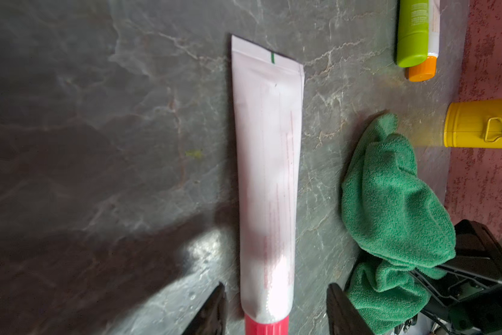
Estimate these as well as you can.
What depth would a depth sensor at the camera report for the pink-red toothpaste tube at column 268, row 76? Roughly is fine.
Answer: 11 cm
What depth would a depth sensor at the camera report for the green cloth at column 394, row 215? Roughly is fine.
Answer: 17 cm
which direction should the robot hand go, and how much, to face the pink-red toothpaste tube straight on
Roughly is fine.
Answer: 1 cm left, 9 cm up
L/R offset to the green cloth from the tips? Roughly is fine.
Answer: 10 cm right
